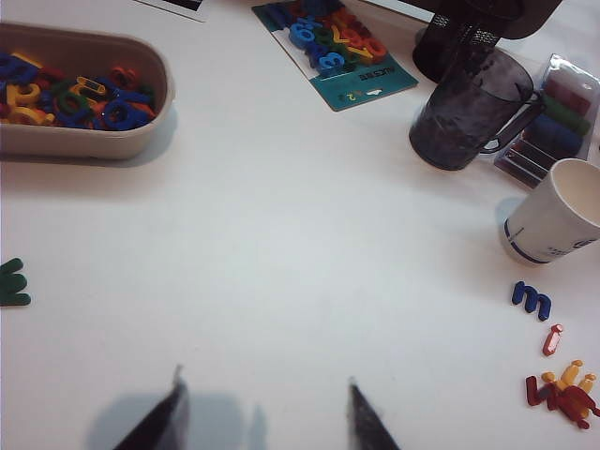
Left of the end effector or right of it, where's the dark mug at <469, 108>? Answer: Right.
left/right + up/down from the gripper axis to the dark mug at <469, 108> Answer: Move the gripper 149 mm to the right and 31 mm down.
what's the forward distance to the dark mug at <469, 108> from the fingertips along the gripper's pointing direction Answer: Roughly 323 mm ahead of the tips.
